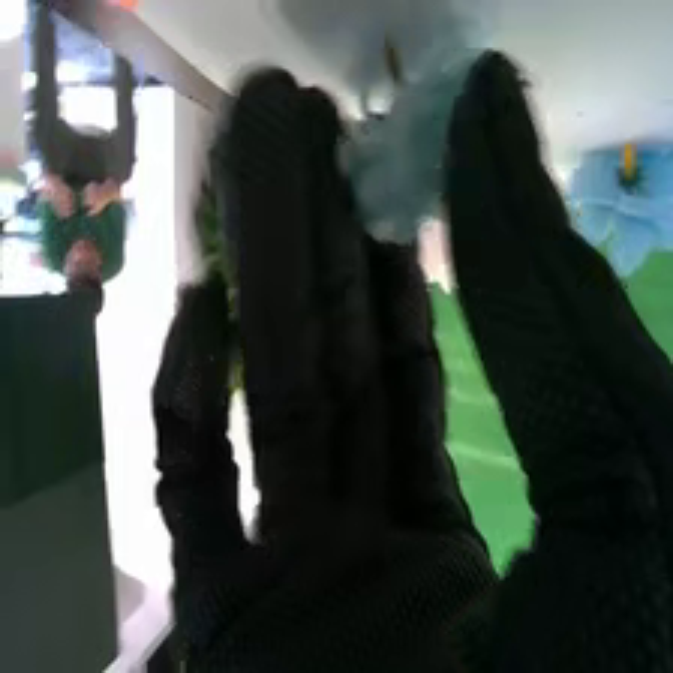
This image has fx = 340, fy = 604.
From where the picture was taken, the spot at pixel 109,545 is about 0.513 meters away.
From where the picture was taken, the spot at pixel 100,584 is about 0.502 meters away.
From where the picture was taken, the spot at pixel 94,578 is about 0.494 meters away.
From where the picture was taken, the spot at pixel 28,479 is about 0.417 meters away.
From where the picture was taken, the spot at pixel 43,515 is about 0.434 meters away.
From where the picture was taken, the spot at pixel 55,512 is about 0.446 meters away.
